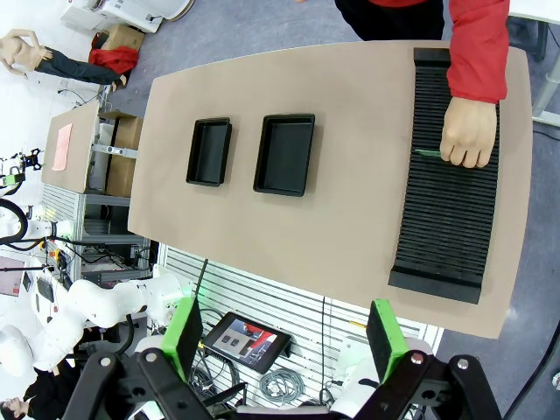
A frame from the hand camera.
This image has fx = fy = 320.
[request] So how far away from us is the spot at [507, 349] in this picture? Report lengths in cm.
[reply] 109.3 cm
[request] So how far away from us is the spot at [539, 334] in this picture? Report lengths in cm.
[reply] 101.1 cm
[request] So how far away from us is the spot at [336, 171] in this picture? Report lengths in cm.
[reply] 67.3 cm
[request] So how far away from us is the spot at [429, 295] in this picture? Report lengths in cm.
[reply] 55.6 cm
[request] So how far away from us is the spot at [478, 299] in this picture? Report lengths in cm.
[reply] 46.4 cm
